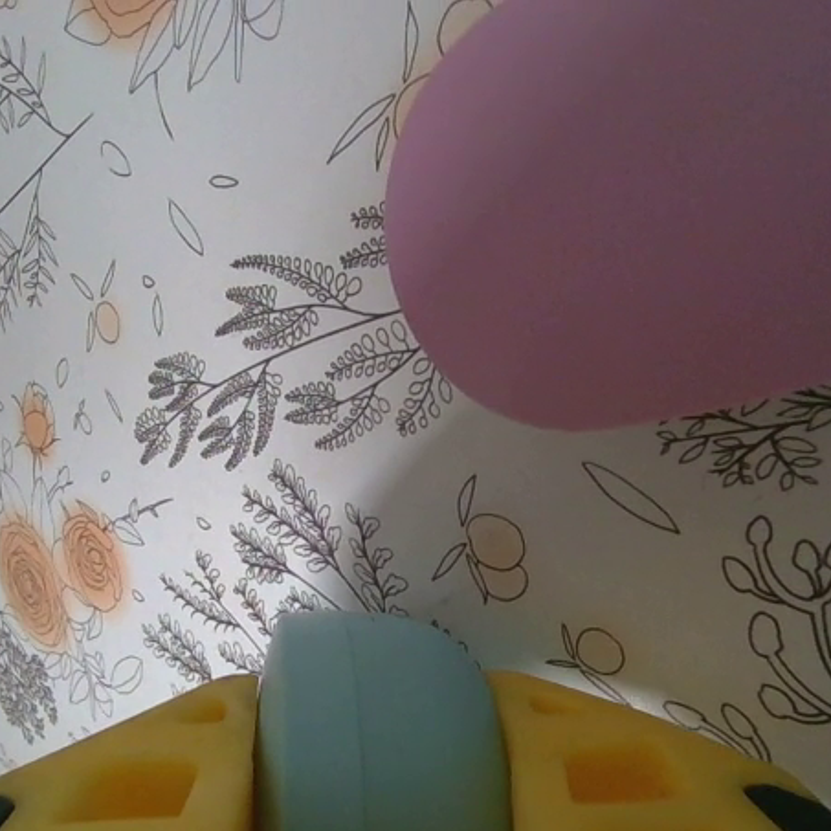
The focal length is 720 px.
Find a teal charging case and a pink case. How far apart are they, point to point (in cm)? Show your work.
Teal charging case: pixel (371, 732), depth ≈ 7.4 cm
Pink case: pixel (674, 200), depth ≈ 5.6 cm
Offset across the image ≈ 5.5 cm
Depth offset = 7.4 − 5.6 = 1.8 cm
Straight-line distance = √(offset across the image² + depth offset²) = √(5.5² + 1.8²) = 5.8 cm
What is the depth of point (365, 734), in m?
0.074
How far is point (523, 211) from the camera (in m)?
0.064
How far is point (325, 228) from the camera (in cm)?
11.2
